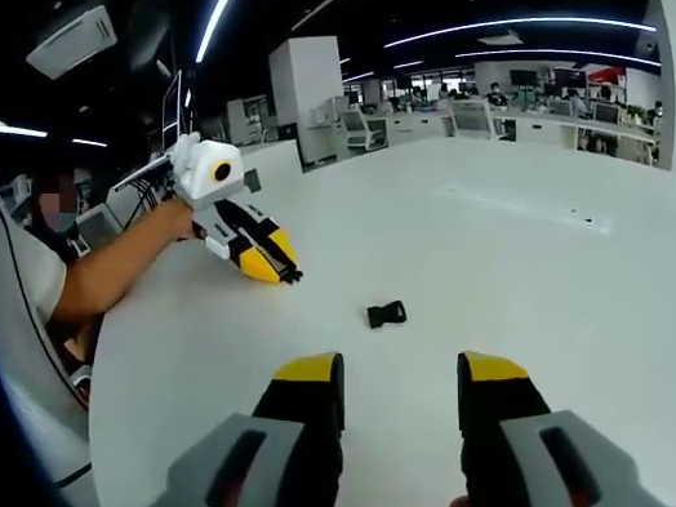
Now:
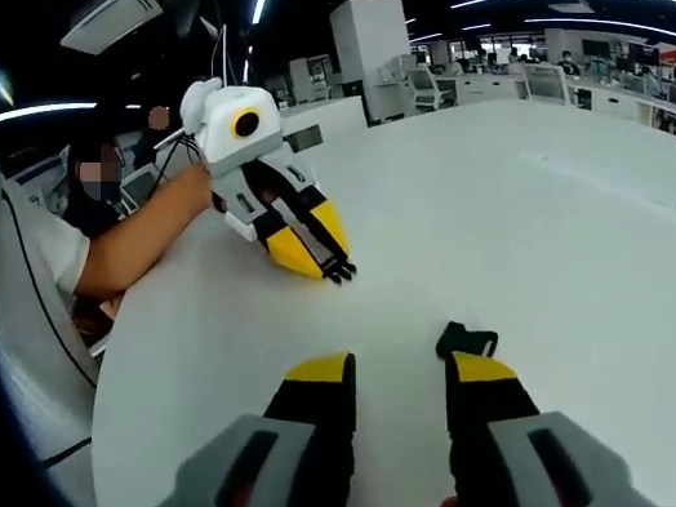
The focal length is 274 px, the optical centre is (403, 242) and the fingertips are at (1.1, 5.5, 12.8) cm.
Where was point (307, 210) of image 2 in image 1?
[266, 236]
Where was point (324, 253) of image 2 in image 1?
[279, 265]
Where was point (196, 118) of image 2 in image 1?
[184, 163]
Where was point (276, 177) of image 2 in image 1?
[240, 212]
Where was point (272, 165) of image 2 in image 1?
[237, 203]
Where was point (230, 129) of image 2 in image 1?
[210, 175]
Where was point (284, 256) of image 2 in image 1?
[251, 267]
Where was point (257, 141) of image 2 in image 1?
[228, 184]
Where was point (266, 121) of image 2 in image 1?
[235, 170]
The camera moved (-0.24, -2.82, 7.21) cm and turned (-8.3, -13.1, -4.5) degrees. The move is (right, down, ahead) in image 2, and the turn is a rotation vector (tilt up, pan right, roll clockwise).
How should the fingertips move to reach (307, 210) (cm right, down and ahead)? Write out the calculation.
Match in image 1: (266, 236)
Lens distortion: too large to triangulate
Depth by eye ≈ 21.7 cm
Right of the camera ≈ -7.9 cm
Down from the camera ≈ -2.6 cm
Offset = (right, down, depth) - fingertips = (-7.9, -2.6, 21.7) - (1.1, 5.5, 12.8) = (-9.0, -8.1, 8.9) cm
If I closed now, would that point be between the fingertips? no
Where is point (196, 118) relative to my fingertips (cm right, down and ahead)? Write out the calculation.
Match in image 1: (184, 163)
Lens distortion: too large to triangulate
Depth by eye ≈ 16.9 cm
Right of the camera ≈ -18.0 cm
Down from the camera ≈ -10.8 cm
Offset = (right, down, depth) - fingertips = (-18.0, -10.8, 16.9) - (1.1, 5.5, 12.8) = (-19.1, -16.3, 4.1) cm
If I closed now, would that point be between the fingertips? no
